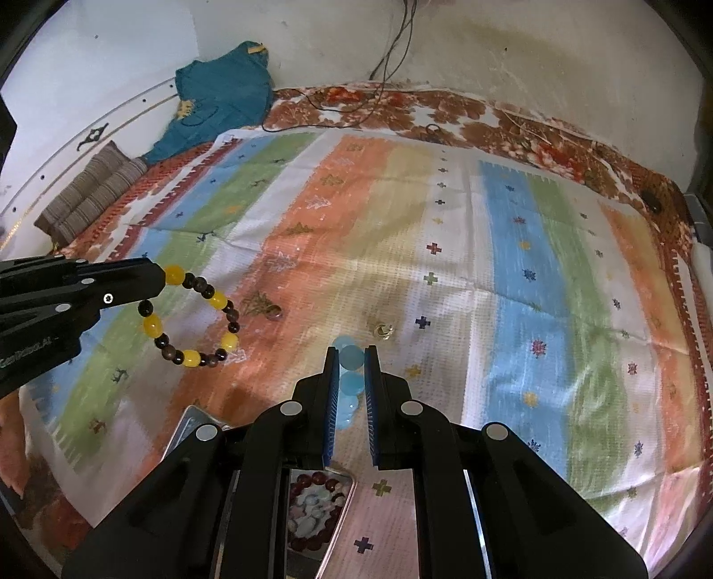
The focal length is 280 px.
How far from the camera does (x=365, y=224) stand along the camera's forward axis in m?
0.384

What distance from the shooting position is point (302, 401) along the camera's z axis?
0.275 feet

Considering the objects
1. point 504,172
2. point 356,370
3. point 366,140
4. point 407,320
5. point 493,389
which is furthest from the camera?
point 366,140

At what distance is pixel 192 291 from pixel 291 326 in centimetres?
15.5

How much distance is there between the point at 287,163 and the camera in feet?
1.651

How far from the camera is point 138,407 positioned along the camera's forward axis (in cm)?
21.6

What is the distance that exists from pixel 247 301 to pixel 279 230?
0.409 ft

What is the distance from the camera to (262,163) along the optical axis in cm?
51.9

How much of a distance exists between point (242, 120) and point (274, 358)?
0.762 meters

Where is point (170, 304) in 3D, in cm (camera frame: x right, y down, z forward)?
(-24.9, 1.7, 30.8)

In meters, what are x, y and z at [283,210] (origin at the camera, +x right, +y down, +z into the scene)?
(-0.115, -0.129, 0.412)

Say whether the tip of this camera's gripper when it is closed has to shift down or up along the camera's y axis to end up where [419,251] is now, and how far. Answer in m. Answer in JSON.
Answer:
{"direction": "up", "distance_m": 0.088}

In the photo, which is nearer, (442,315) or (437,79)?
(442,315)

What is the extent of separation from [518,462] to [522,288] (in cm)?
31.3

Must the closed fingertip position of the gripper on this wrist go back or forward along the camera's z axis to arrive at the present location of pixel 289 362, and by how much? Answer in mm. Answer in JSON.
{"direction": "forward", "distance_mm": 138}

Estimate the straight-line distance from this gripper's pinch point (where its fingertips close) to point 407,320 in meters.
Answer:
0.169

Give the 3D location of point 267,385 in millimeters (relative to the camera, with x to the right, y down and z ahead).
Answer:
(-87, 93, 251)

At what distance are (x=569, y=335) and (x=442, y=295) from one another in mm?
178

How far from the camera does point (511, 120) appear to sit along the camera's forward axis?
0.588m

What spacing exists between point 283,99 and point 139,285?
92.0 centimetres

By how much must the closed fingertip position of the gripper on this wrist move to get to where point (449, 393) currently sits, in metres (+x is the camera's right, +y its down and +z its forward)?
(0.087, 0.060, 0.106)

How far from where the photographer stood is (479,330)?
0.901ft

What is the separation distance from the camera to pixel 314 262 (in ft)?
1.137

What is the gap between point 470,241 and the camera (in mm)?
356

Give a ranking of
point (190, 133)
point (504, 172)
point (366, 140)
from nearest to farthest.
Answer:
point (504, 172) < point (366, 140) < point (190, 133)

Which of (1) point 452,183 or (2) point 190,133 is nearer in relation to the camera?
(1) point 452,183

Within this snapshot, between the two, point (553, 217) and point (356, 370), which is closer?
point (356, 370)
